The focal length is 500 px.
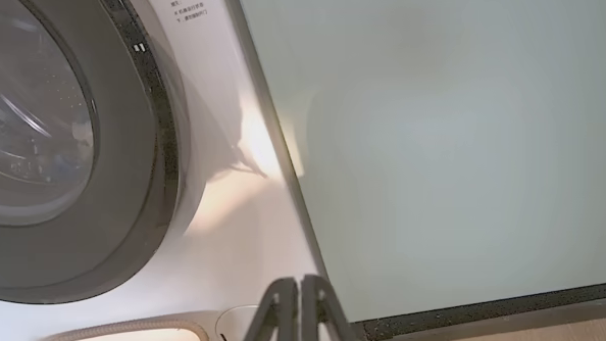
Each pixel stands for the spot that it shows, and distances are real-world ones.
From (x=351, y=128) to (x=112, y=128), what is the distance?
0.231m

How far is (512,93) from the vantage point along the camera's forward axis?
476mm

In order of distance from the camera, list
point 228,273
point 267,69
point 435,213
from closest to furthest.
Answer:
point 267,69 → point 435,213 → point 228,273

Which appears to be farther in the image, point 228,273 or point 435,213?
point 228,273

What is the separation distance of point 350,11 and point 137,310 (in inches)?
18.20

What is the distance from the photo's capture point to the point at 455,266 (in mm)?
582

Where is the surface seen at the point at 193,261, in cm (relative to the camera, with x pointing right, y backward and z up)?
(-13.3, -59.7, -11.1)

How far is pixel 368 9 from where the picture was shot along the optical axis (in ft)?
1.462

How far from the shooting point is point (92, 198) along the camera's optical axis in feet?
1.752

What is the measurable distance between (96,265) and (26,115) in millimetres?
178

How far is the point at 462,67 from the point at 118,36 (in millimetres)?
302

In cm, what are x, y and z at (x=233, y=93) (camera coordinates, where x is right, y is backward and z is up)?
(-6.7, -48.6, 7.2)

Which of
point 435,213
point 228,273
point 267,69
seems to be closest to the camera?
point 267,69

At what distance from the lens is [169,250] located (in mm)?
589

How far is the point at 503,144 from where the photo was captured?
19.73 inches

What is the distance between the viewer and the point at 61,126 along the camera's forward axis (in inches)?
20.90

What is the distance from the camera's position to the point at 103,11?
1.392 feet

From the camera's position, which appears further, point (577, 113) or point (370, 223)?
point (370, 223)

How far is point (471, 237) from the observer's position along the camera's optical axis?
0.559m

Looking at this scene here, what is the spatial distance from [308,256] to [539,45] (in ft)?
1.049

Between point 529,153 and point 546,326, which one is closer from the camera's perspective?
point 529,153

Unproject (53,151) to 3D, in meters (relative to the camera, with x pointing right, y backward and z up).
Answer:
(-0.272, -0.548, 0.020)

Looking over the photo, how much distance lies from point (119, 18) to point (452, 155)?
0.333 m
